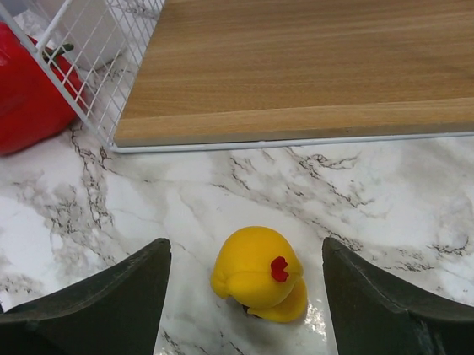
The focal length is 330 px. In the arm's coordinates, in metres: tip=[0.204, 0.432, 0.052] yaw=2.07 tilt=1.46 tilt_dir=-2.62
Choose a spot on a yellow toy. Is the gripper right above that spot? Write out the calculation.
Yellow toy: pixel (259, 270)
Where the gripper would land: (245, 247)
Error right in the picture ≈ 0.009 m
Error up in the picture ≈ -0.019 m
Picture right, in the arm's axes = (cos(yaw), sin(yaw)) = (cos(2.07), sin(2.07)) = (-0.479, 0.878)
Picture up, in the arm's axes = (-sin(yaw), cos(yaw)) = (-0.878, -0.479)
Move = error right × picture right + error up × picture up = 0.009 × (-0.479, 0.878) + (-0.019) × (-0.878, -0.479) = (0.012, 0.017) m
Goal = tip + move = (0.204, 0.432) + (0.012, 0.017) = (0.216, 0.449) m
Distance to move = √(0.012² + 0.017²) = 0.021 m
Lined up (within 0.02 m)? 0.021 ≥ 0.02, so no
